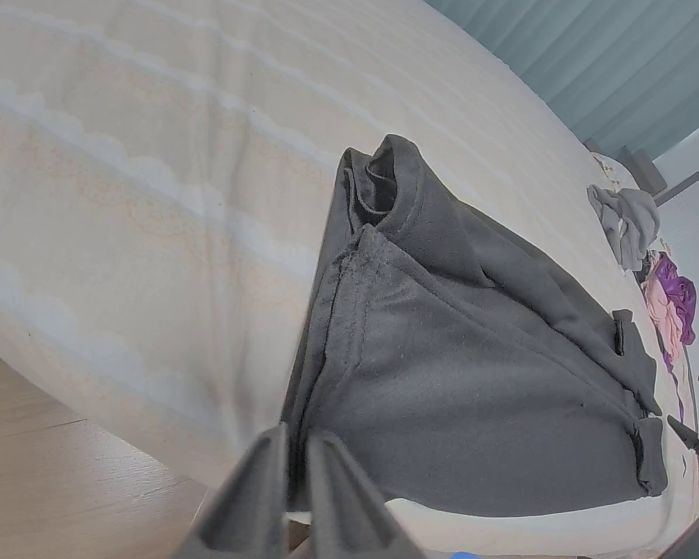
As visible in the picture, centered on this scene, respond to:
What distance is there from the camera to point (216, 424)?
9.9 cm

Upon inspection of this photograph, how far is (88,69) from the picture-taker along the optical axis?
115 mm

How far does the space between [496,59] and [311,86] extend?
109.7cm

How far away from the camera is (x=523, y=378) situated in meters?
0.180

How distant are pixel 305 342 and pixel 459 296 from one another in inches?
4.00

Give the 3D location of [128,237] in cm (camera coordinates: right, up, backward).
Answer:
(-8.8, 1.8, -10.2)

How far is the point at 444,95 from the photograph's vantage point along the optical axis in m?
0.350

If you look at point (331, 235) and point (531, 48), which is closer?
point (331, 235)

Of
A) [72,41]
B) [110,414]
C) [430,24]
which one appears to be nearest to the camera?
[110,414]

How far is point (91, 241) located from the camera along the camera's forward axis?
0.093 meters

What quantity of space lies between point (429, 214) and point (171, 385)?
5.57 inches

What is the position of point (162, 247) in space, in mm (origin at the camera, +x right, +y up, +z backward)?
(-75, 13, -108)

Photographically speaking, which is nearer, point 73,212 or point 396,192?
point 73,212

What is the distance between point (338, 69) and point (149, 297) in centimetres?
25.3

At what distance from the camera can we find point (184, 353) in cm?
10.0

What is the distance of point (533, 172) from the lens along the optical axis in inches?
15.90

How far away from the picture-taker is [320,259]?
141mm

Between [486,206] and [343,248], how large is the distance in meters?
0.183

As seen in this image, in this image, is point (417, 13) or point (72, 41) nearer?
point (72, 41)

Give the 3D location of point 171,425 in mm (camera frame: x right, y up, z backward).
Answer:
(-65, -56, -95)

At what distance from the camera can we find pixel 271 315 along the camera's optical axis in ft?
0.400

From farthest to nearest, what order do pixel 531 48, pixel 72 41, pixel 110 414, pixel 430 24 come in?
1. pixel 531 48
2. pixel 430 24
3. pixel 72 41
4. pixel 110 414

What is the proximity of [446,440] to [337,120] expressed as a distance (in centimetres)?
21.0
